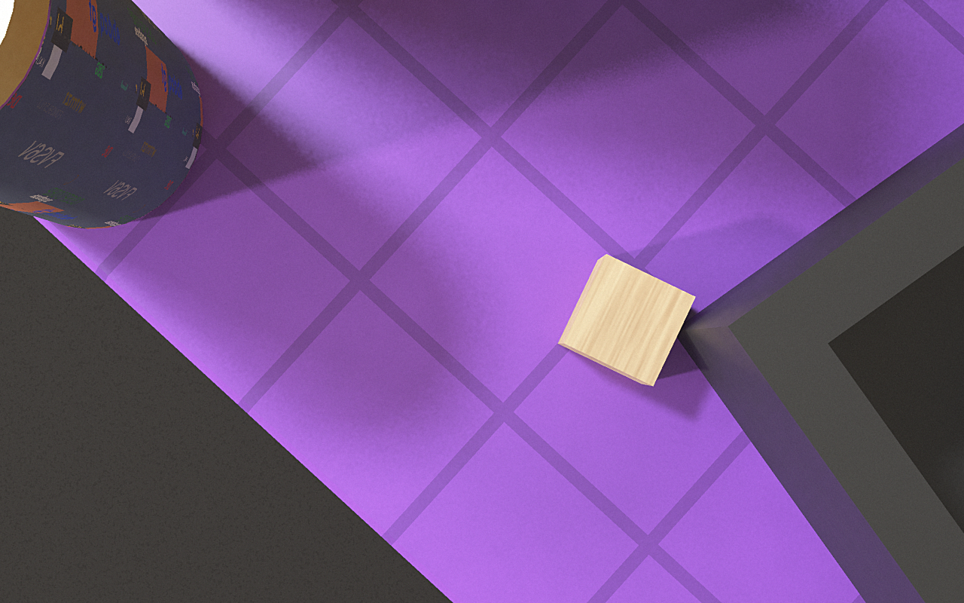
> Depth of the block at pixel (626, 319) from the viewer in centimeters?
about 32.6cm
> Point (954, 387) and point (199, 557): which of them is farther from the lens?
point (199, 557)
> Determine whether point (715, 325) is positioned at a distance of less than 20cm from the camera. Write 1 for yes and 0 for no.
0
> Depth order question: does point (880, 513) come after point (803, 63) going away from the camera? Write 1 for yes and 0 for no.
0
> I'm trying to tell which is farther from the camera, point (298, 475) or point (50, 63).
point (298, 475)
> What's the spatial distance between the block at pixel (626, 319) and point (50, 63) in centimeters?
about 14.8cm
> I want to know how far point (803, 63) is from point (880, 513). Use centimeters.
about 12.6cm
